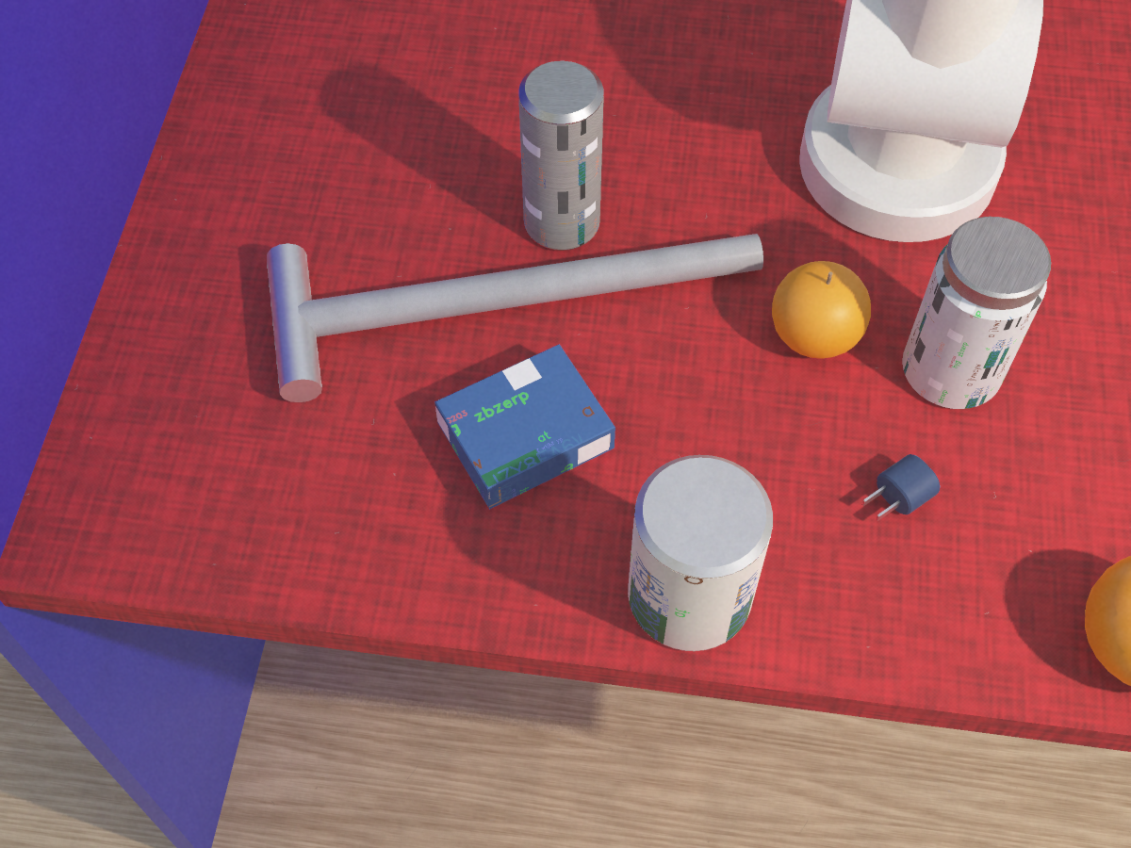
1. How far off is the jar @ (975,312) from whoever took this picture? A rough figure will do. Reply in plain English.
Maybe 0.84 m.
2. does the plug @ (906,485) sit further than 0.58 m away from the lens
Yes.
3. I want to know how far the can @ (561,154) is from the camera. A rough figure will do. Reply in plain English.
0.90 m, roughly.
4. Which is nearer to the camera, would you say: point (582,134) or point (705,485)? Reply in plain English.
Point (705,485).
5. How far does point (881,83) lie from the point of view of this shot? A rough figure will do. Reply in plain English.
Roughly 0.90 m from the viewpoint.
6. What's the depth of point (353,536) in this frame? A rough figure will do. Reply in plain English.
Approximately 0.88 m.
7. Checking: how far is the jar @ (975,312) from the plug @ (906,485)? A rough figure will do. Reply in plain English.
Approximately 0.11 m.
